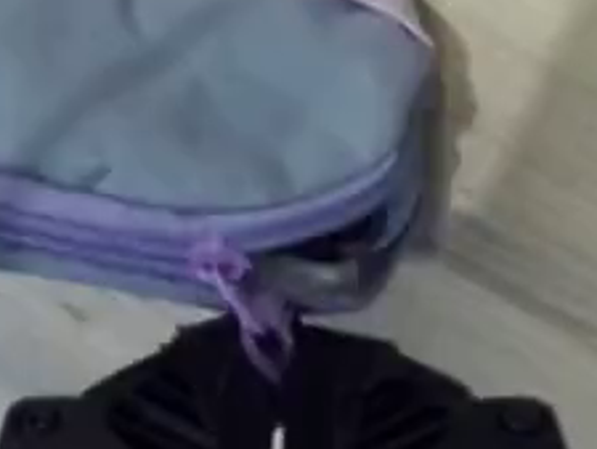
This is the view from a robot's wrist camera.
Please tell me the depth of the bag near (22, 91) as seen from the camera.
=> Roughly 0.197 m
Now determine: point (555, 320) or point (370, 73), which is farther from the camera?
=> Point (555, 320)
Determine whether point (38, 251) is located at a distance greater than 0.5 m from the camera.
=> No
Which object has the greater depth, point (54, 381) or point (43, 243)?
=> Point (54, 381)
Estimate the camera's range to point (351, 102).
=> Roughly 0.204 m
